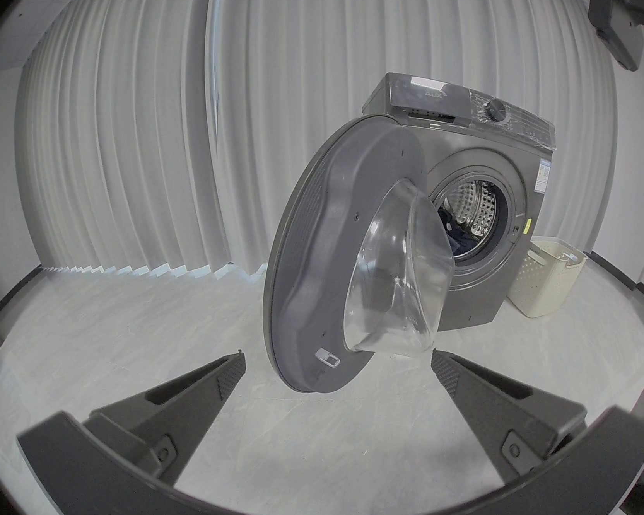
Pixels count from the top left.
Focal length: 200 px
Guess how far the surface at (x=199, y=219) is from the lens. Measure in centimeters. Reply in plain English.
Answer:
That's 99.0 centimeters.
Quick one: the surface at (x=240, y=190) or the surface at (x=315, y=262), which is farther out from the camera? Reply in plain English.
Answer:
I think the surface at (x=240, y=190).
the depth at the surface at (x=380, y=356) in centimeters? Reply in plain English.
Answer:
That's 66.4 centimeters.
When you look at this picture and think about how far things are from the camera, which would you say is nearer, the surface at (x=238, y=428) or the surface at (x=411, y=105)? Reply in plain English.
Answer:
The surface at (x=411, y=105) is nearer the lens.
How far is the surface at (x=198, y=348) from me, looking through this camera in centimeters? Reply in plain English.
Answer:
It's roughly 70.2 centimeters from the lens.
